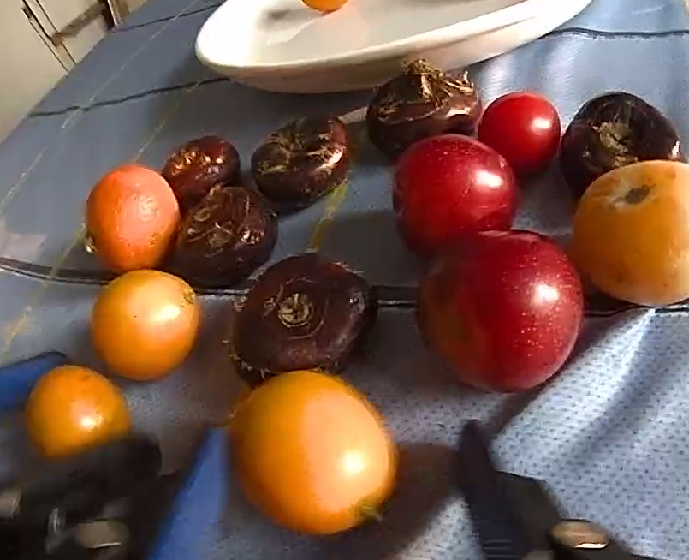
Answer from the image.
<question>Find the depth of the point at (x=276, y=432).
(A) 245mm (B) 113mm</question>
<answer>(B)</answer>
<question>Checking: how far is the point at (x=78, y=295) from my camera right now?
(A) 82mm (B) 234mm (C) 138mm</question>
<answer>(B)</answer>
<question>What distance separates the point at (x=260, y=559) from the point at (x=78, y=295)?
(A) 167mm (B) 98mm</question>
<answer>(A)</answer>
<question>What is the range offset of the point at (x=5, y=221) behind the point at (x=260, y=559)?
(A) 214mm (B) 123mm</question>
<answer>(A)</answer>
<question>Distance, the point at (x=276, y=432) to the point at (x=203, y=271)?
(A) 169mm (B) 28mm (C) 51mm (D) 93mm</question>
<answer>(D)</answer>
